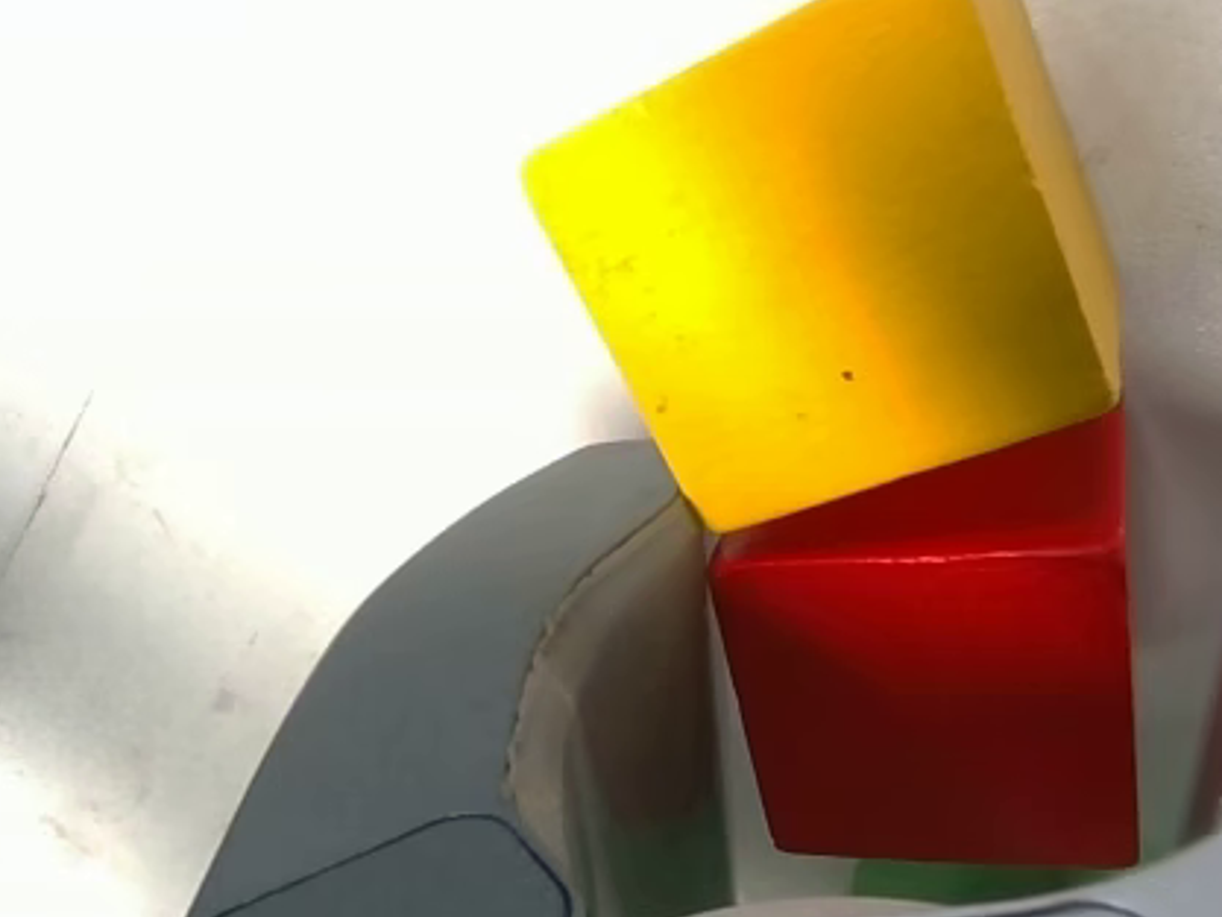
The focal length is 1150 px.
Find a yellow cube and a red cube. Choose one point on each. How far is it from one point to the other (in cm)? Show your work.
Yellow cube: pixel (851, 262), depth ≈ 9.6 cm
Red cube: pixel (945, 701), depth ≈ 11.4 cm
Gap across the image ≈ 4.1 cm
Depth gap = 11.4 − 9.6 = 1.8 cm
Straight-line distance = √(gap across the image² + depth gap²) = √(4.1² + 1.8²) = 4.5 cm
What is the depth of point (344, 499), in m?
0.18
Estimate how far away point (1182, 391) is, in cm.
13.2
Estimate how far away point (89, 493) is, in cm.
19.3
